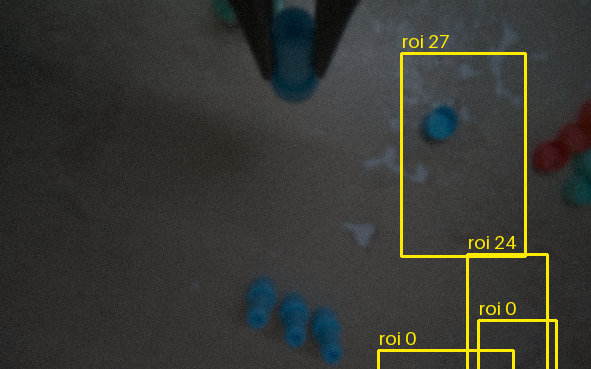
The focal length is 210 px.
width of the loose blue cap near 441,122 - 3 cm
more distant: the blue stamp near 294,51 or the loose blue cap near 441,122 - the loose blue cap
